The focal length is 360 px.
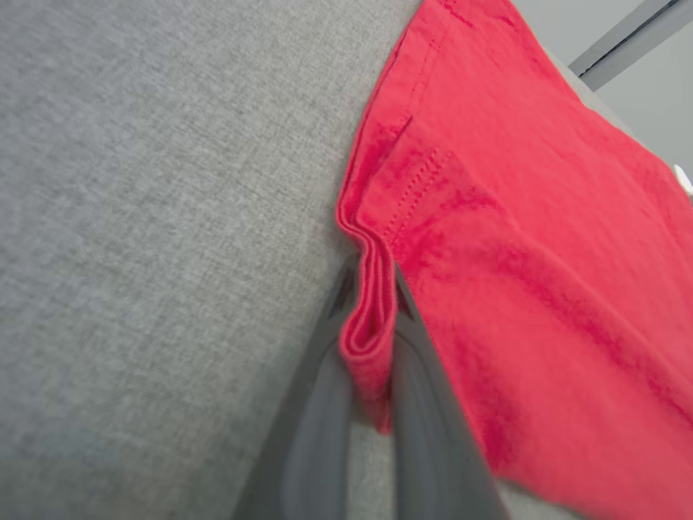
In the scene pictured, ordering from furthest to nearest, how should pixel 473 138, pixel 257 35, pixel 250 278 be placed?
pixel 473 138
pixel 257 35
pixel 250 278

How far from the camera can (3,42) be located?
8.0 cm

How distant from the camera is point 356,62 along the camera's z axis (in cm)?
13.1

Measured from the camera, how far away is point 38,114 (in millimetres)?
79

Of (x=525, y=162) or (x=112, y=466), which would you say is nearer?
(x=112, y=466)

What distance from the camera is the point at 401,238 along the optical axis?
0.110 meters

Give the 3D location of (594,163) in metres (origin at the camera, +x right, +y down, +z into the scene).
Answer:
(0.145, -0.056, 0.195)

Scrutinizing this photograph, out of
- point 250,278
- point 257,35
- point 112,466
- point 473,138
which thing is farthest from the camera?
point 473,138

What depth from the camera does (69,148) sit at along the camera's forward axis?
0.260ft

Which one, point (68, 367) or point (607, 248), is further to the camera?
point (607, 248)

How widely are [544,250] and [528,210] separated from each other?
2.4 cm

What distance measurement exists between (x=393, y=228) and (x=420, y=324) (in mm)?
38

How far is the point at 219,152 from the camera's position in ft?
0.310

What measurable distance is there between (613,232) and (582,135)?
68 mm

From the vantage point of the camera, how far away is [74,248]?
0.244 ft

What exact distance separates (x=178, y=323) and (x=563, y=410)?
0.120 m

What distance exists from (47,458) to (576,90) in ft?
1.062

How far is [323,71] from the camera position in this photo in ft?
0.401

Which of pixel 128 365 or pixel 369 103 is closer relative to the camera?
pixel 128 365

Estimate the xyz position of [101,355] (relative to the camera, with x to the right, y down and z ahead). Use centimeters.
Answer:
(-4.9, 1.9, 7.1)

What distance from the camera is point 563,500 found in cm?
10.6

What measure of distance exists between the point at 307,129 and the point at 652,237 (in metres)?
0.212

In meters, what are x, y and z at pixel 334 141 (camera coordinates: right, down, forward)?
(-0.004, -0.039, 0.113)
